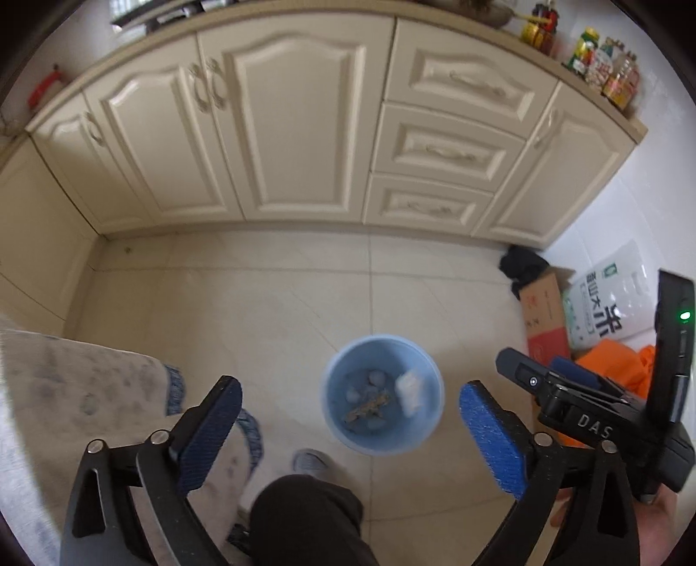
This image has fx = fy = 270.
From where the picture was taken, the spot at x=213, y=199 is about 695 mm away.
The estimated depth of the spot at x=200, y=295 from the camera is 808 mm.
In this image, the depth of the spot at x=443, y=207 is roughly 748 mm.
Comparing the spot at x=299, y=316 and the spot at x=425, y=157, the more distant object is the spot at x=299, y=316.
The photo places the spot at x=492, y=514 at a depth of 585 mm.
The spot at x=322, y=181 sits 670 mm from the camera.
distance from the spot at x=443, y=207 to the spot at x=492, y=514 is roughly 956 mm
